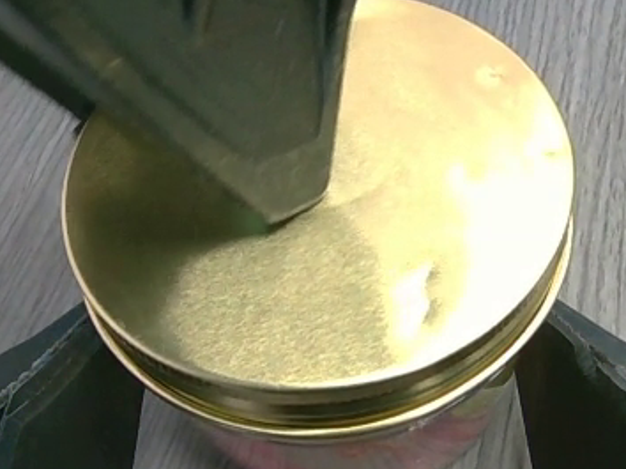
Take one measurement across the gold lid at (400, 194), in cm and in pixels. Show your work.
Real span ≈ 7.6 cm
Edge pixels: (105, 329), (561, 122)
Apparent span = √((561 - 105)² + (329 - 122)²) = 501 px
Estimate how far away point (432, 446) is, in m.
0.122
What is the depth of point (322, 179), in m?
0.104
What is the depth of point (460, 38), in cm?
12.2
